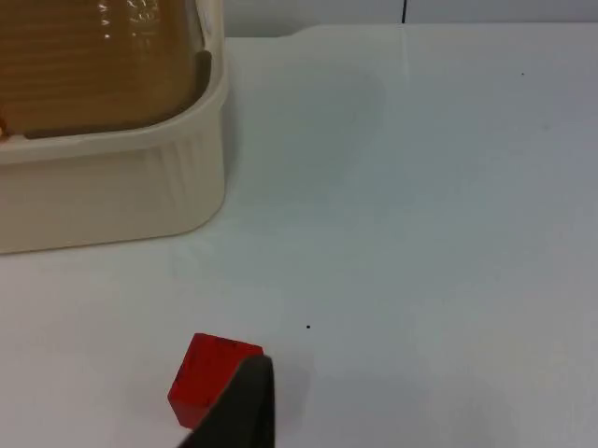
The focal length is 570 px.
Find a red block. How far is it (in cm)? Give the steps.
Pixel: (212, 359)
Edge pixels: (172, 406), (232, 341)
Apparent size = sqrt((232 - 172)**2 + (406 - 341)**2) = 88 px
True size ~ 5.6 cm
Depth = focal length * true size / apparent size = 570 * 5.6 / 88 = 36.3 cm
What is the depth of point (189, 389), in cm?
36.6
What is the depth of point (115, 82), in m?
0.393
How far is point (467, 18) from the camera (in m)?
0.732
